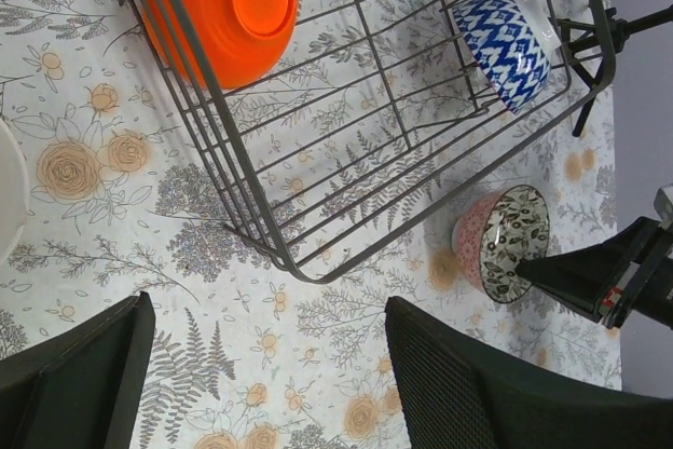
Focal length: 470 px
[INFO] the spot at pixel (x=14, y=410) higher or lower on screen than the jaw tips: Lower
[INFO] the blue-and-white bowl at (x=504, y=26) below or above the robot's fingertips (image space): Above
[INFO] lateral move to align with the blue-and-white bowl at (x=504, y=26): Right by 0.192 m
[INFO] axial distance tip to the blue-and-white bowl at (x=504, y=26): 0.297 m
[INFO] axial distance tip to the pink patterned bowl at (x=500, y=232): 0.233 m
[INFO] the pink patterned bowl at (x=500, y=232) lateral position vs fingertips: Right by 0.237 m
